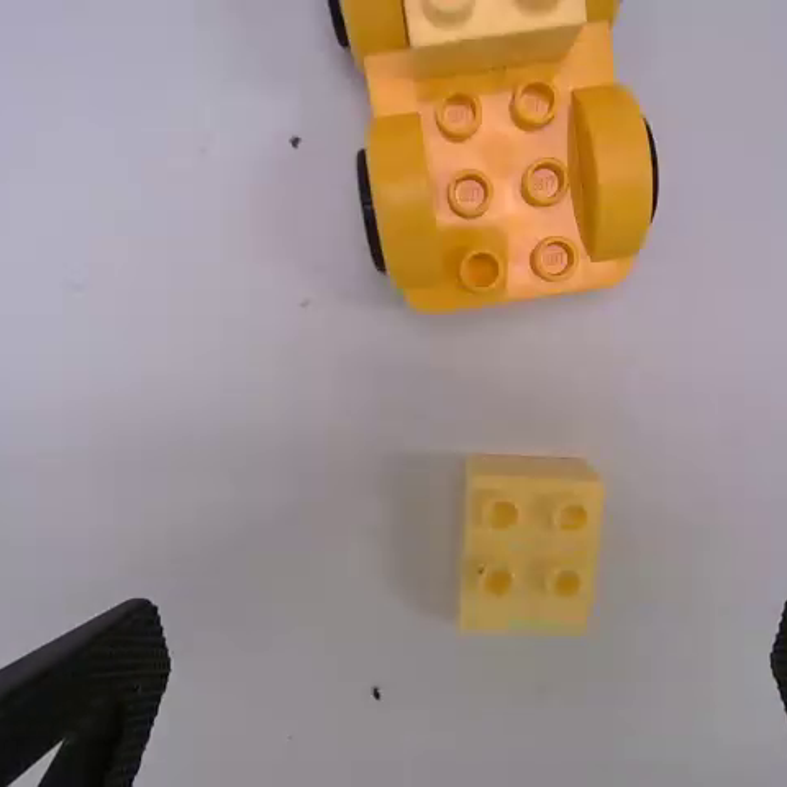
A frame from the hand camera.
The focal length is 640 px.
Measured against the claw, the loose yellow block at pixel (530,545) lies right.
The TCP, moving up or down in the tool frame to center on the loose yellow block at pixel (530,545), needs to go 2 cm down.
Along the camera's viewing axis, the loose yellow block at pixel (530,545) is 15 cm out.
